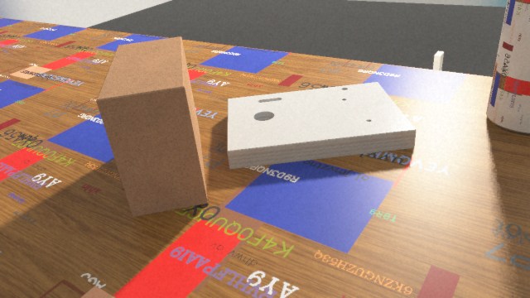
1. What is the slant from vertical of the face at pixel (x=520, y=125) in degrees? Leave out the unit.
0
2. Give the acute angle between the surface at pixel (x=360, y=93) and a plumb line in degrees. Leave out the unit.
90
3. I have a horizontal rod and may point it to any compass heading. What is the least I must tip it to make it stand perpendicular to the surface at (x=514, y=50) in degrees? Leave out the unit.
0
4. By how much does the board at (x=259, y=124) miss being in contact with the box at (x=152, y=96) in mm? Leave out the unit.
22
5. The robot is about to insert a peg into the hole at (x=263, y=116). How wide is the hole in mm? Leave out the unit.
20
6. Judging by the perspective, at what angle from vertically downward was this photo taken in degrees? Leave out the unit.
59
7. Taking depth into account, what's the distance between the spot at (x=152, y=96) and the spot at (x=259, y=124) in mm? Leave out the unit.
135
